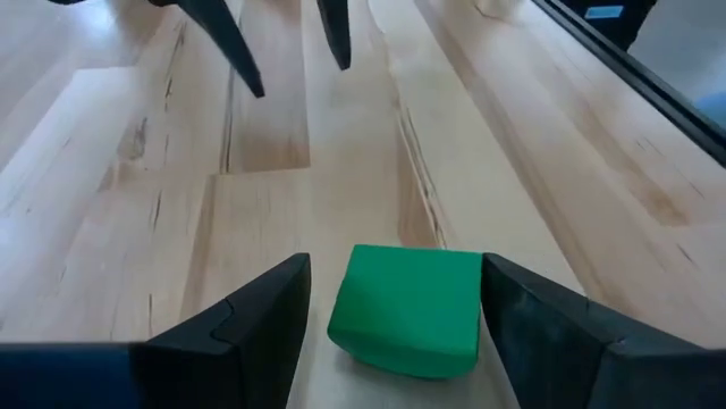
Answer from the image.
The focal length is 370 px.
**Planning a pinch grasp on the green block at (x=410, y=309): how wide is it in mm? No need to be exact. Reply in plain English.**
37 mm or so.

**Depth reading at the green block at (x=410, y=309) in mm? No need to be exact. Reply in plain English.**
Around 94 mm.

